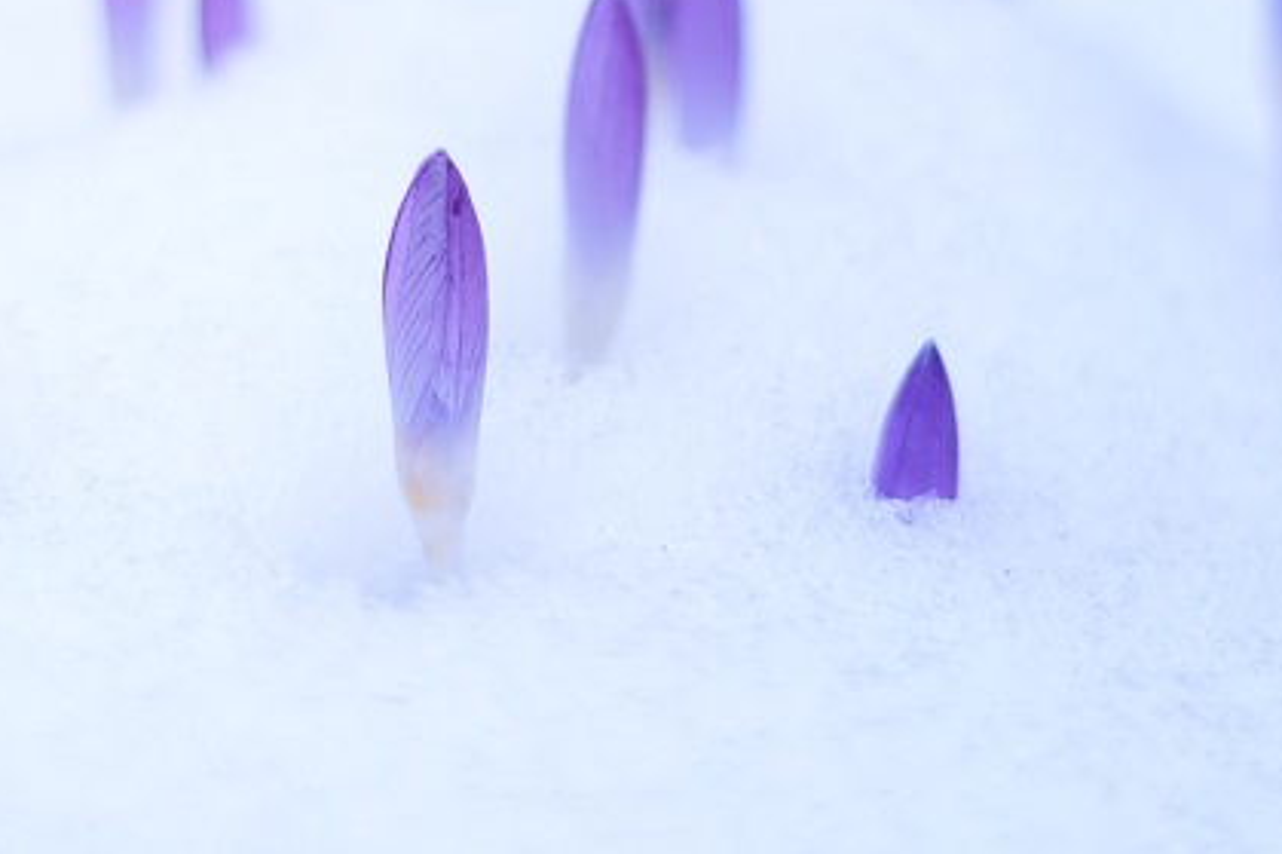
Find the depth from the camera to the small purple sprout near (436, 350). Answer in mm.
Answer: 415
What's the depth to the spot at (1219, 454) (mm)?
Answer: 473
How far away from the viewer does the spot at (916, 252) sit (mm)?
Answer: 491
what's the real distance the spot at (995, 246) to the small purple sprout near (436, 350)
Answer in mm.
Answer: 108
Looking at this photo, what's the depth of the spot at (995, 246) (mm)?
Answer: 497
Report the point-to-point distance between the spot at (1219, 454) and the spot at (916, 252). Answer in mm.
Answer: 48
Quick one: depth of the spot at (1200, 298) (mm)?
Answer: 506
